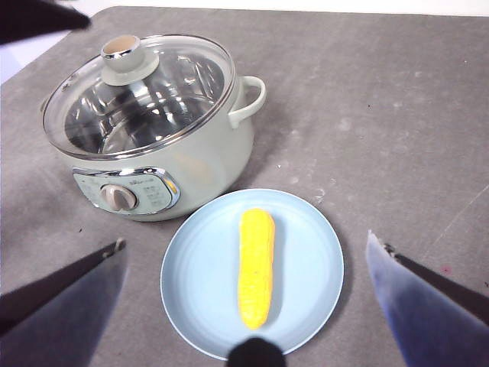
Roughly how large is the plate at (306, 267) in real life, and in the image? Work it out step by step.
Actual size: about 19.8 cm
Opposite edges: (160, 282), (343, 263)
Size in the image = sqrt((343 - 160)^2 + (282 - 263)^2) = 184 px
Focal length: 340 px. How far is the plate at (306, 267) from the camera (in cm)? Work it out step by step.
Distance from the camera = focal length * actual size / size in the image = 340 * 19.8 / 184 = 36.6 cm
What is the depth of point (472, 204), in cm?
39.6
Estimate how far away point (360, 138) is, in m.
0.492
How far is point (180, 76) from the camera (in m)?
0.512
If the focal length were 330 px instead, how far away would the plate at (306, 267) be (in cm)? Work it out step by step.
Distance from the camera = focal length * actual size / size in the image = 330 * 19.8 / 184 = 35.5 cm
